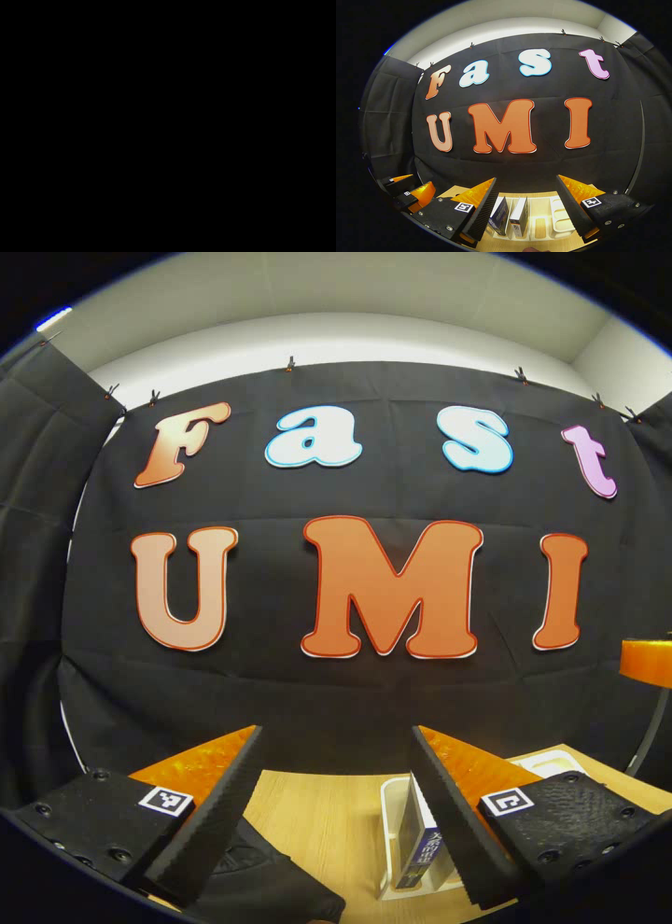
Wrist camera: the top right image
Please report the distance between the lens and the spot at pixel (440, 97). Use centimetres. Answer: around 64.3 centimetres
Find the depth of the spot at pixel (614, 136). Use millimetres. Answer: around 412 millimetres
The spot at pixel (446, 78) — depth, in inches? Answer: around 25.3 inches
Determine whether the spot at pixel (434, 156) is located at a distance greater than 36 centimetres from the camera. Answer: yes
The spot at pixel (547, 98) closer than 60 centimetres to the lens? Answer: yes
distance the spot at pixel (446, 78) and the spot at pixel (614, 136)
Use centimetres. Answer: around 118.1 centimetres
